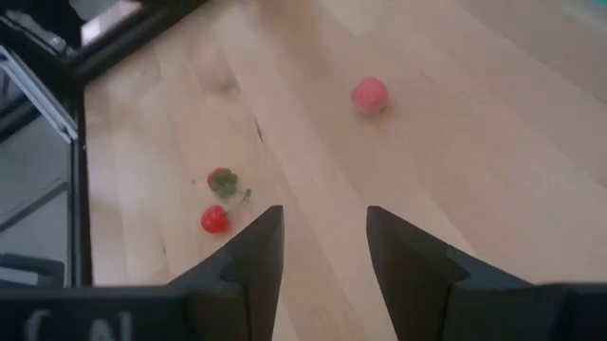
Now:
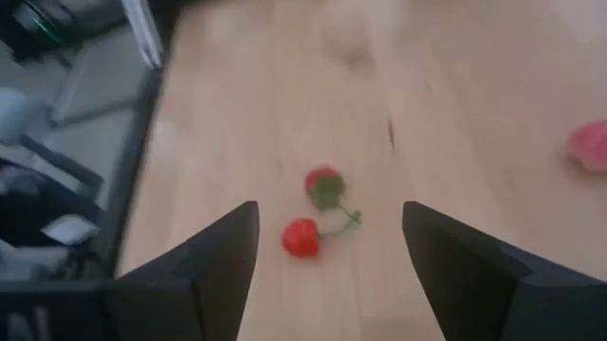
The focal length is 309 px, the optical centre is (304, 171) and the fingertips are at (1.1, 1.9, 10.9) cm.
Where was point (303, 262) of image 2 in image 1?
[221, 235]
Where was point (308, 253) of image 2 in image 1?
[222, 228]
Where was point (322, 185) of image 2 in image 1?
[218, 180]
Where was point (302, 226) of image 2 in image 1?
[212, 211]
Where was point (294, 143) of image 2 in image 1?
[196, 159]
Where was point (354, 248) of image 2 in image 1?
[250, 213]
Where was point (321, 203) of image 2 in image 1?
[222, 192]
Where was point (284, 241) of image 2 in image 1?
[203, 225]
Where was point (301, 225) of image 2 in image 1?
[212, 211]
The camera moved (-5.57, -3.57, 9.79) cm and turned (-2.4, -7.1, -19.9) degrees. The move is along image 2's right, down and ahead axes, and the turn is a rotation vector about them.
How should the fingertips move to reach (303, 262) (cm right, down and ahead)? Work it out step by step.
Match in image 1: (221, 235)
Lens distortion: small
Without the rotation = (221, 235) rotated by (2.4, 7.1, 19.9) degrees = (247, 196)
Disparity in y = 196 - 262 = -66 px
Pixels from centre = 196 - 171 = 25 px
Depth = (focal length · move down - pixels from centre · move ahead) / disparity = (309 · (-3.57) - 25 · 9.79) / (-66) = (-1103.13 - 244.75) / (-66) = -1347.88 / (-66) = 20.4 cm
Right of the camera = (x - centre x) · depth / focal length = (303 - 304) · 20.4 / 309 = -0.1 cm
Down from the camera = (y - centre y) · depth / focal length = (262 - 171) · 20.4 / 309 = 6.0 cm
From the fingertips = (right, down, depth) - fingertips = (-0.1, 6.0, 20.4) - (1.1, 1.9, 10.9) = (-1.2, 4.1, 9.5) cm
Between the fingers? no
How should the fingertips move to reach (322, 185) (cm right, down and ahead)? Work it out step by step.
Match in image 1: (218, 180)
Lens distortion: small
Without the rotation = (218, 180) rotated by (2.4, 7.1, 19.9) degrees = (261, 145)
Disparity in x = 261 - 322 = -61 px
Pixels from centre = 261 - 304 = -43 px
Depth = (focal length · move right - pixels from centre · move ahead) / disparity = (309 · (-5.57) - (-43) · 9.79) / (-61) = (-1721.13 - (-420.97)) / (-61) = -1300.16 / (-61) = 21.3 cm
Right of the camera = (x - centre x) · depth / focal length = (322 - 304) · 21.3 / 309 = 1.2 cm
Down from the camera = (y - centre y) · depth / focal length = (185 - 171) · 21.3 / 309 = 1.0 cm
From the fingertips = (right, down, depth) - fingertips = (1.2, 1.0, 21.3) - (1.1, 1.9, 10.9) = (0.1, -0.9, 10.4) cm
Between the fingers? no
